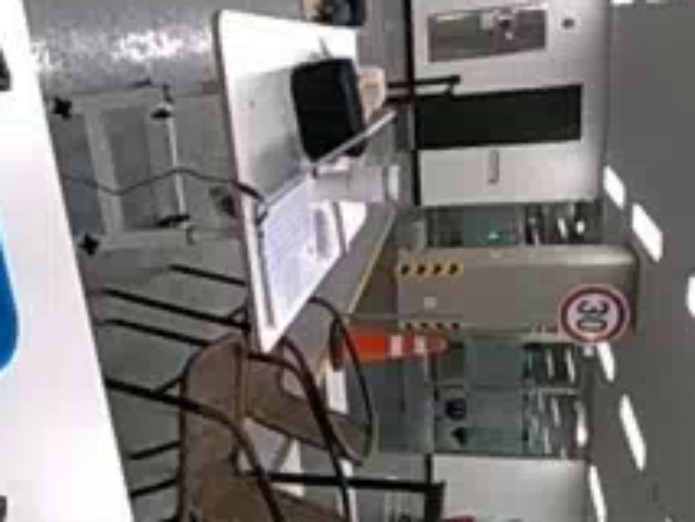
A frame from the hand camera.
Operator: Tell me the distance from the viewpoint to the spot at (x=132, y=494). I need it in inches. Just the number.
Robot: 81
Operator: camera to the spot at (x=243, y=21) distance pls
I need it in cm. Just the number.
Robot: 123
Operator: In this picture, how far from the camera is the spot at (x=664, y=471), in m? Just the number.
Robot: 6.72
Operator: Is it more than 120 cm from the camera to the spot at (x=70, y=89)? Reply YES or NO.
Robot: YES
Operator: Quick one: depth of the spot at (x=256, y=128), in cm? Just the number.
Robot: 127
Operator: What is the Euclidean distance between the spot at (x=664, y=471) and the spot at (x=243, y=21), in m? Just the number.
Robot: 6.71
